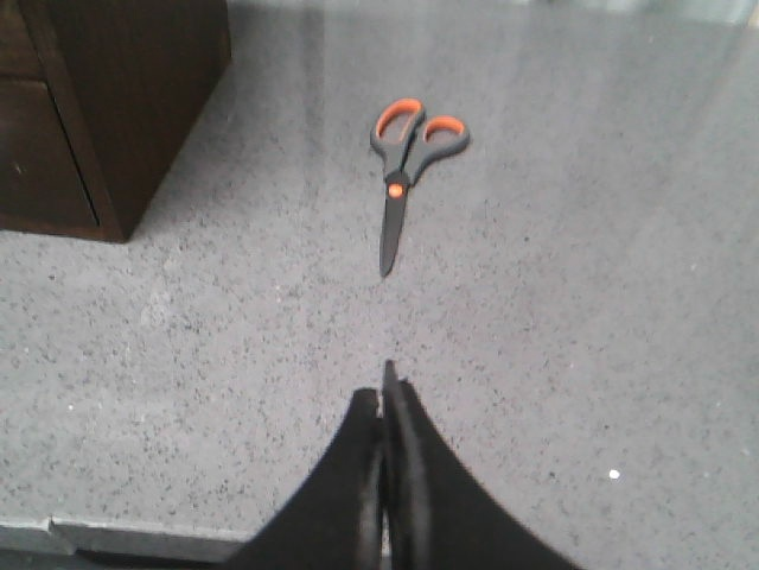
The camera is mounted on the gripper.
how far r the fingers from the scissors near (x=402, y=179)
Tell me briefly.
The gap is 33.2cm.
